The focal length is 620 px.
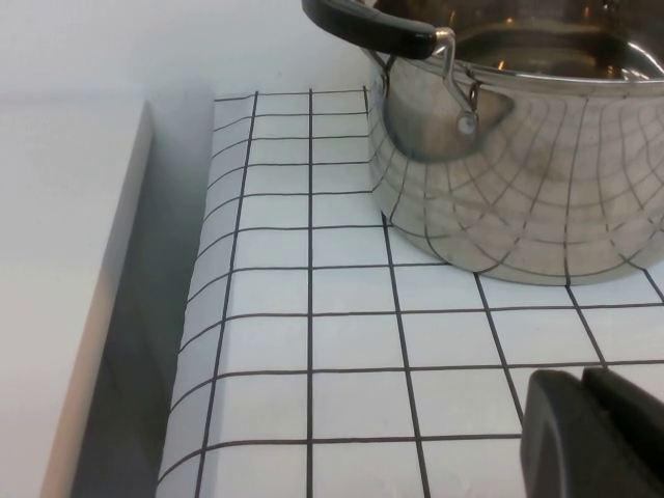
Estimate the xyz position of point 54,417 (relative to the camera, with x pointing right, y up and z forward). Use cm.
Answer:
(-13.6, -8.0, 31.5)

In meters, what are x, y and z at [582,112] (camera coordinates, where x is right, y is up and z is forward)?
(0.115, 0.065, 0.285)

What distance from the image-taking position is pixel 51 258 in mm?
409

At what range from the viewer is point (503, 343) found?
0.330 m

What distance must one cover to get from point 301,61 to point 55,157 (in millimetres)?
225

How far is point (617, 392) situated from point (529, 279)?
27.1 centimetres

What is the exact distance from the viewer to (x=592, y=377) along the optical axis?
0.350 ft

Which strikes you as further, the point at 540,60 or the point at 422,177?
the point at 540,60

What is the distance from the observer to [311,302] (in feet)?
1.181

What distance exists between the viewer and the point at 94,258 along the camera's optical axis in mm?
409

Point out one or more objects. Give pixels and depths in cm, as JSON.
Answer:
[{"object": "pot", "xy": [529, 156], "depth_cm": 30.8}]

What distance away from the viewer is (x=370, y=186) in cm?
45.2

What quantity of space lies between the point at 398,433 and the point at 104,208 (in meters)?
0.279

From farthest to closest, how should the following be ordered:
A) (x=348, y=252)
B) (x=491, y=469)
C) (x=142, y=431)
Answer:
(x=142, y=431) → (x=348, y=252) → (x=491, y=469)

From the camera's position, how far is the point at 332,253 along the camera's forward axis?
0.394 meters

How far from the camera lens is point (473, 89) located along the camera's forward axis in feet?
0.972

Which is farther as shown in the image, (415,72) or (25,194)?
(25,194)

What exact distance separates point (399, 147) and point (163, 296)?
449 millimetres
